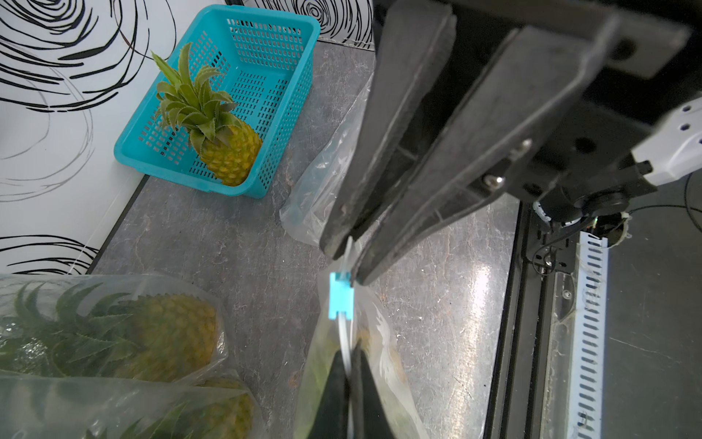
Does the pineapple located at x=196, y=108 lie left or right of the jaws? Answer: left
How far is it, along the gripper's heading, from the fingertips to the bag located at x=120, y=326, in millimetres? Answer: 113 millimetres
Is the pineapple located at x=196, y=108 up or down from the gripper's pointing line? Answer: up
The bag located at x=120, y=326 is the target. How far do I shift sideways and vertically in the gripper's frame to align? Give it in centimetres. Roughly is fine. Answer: 23 centimetres left, 11 centimetres down
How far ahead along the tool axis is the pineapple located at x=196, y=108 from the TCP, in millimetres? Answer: 285 millimetres
